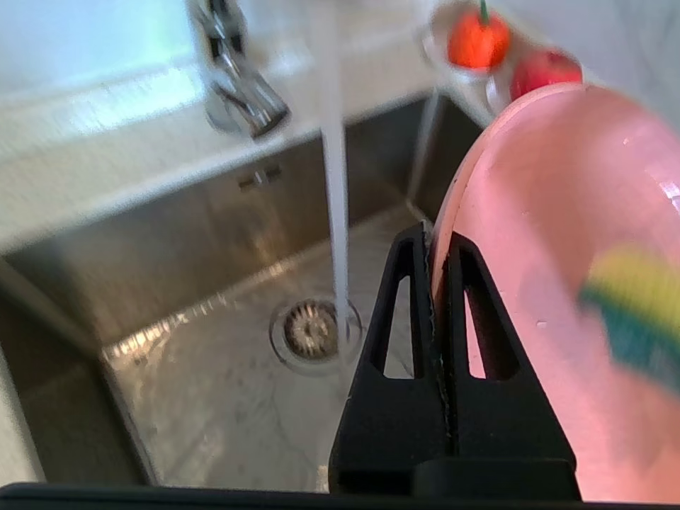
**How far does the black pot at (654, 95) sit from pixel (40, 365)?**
I don't see a black pot.

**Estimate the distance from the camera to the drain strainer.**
roughly 25.4 inches

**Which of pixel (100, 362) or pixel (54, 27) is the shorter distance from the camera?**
pixel (54, 27)

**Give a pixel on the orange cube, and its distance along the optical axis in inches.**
I can't find the orange cube in this picture.

